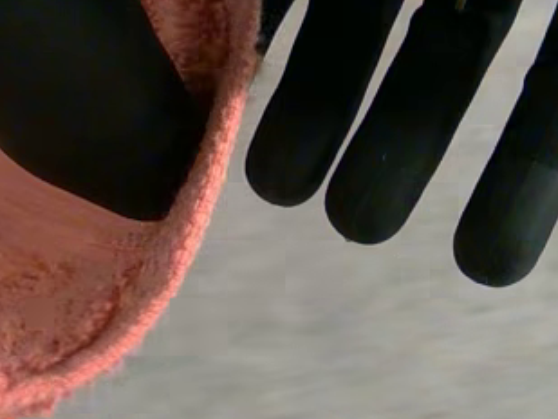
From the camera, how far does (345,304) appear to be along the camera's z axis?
21.94 inches

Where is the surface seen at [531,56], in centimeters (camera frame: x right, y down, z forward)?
(19.9, -12.0, 56.9)

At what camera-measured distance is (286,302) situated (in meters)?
0.551

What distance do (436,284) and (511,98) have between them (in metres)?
0.158

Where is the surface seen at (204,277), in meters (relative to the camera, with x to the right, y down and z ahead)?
(-0.056, 0.052, 0.540)

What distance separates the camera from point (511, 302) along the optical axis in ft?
1.890

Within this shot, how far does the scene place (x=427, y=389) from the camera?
0.569 metres

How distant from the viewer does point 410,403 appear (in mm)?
568

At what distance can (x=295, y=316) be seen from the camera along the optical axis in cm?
55.2

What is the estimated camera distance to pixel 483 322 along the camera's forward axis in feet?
1.882

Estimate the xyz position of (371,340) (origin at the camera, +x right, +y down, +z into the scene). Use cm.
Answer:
(7.3, 10.4, 56.1)

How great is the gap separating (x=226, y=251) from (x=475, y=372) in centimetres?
22.7

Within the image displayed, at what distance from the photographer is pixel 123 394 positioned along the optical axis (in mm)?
536

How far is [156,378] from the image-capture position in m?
0.539
